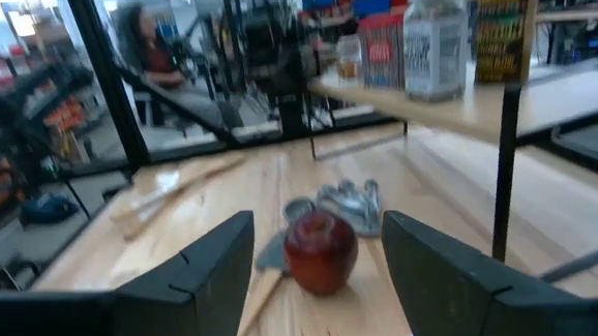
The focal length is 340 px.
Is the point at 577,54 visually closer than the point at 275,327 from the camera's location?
No

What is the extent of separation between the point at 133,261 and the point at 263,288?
7.99 inches

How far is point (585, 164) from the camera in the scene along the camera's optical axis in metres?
0.455

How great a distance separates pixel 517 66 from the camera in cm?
34.4

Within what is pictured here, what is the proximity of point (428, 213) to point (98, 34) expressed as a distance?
690 mm

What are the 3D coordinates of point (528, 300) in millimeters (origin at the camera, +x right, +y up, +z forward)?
(38, -22, 56)

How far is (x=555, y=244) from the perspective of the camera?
32.8 centimetres

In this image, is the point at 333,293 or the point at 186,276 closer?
the point at 186,276

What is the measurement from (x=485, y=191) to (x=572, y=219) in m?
0.095

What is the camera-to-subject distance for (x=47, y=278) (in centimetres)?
41.2

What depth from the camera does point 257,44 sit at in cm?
53.8

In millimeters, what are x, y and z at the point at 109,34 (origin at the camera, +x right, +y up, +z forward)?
(-388, 273, 673)

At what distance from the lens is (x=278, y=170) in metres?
0.626

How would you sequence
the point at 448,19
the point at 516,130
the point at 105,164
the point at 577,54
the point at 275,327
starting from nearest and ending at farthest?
the point at 516,130 → the point at 275,327 → the point at 448,19 → the point at 105,164 → the point at 577,54

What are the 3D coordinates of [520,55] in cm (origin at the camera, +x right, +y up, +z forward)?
(22.2, 11.3, 34.1)

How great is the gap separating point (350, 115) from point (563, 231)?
52.6 cm

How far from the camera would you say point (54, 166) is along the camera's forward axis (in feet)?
2.589

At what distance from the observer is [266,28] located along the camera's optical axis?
0.532 m

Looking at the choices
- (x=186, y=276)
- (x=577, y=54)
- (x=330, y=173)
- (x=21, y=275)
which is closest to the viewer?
(x=186, y=276)

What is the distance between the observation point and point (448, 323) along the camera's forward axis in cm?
7.1

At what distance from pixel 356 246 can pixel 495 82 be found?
0.233 metres

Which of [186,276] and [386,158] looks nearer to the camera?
[186,276]

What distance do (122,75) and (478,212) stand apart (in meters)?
0.697
